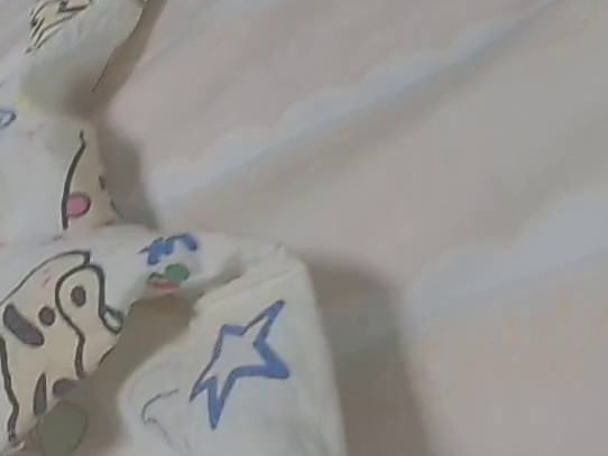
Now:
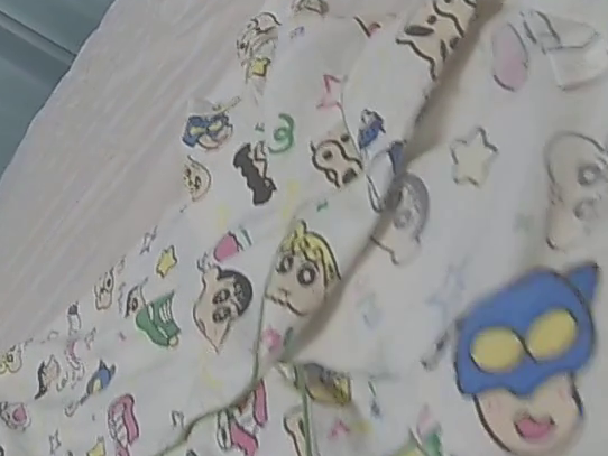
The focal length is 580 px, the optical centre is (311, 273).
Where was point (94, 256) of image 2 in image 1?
out of view
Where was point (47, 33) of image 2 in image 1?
out of view
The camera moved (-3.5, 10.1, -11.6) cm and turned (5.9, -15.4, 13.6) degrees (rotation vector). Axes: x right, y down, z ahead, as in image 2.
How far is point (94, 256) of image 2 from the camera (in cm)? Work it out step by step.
In image 1: out of view, so can't triangulate
Depth by eye ≈ 55.9 cm
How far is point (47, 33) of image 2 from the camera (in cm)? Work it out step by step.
In image 1: out of view, so can't triangulate
Depth by eye ≈ 147.8 cm
